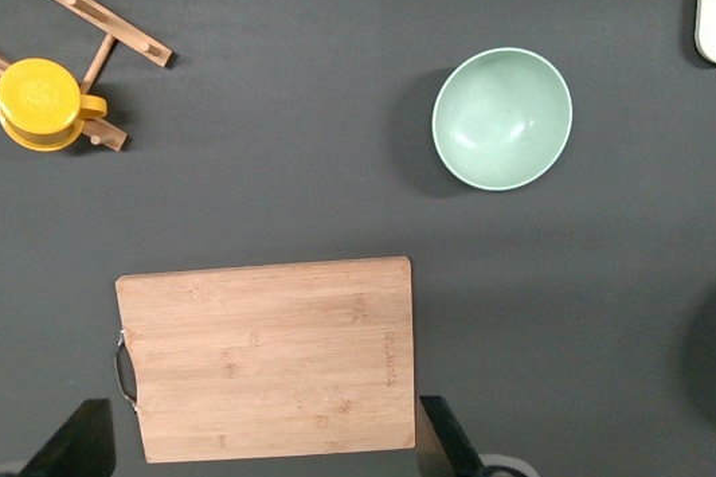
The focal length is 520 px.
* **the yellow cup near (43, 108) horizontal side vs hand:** Left
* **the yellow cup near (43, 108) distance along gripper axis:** 301 millimetres
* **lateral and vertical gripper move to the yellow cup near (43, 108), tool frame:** Left by 213 millimetres, up by 146 millimetres
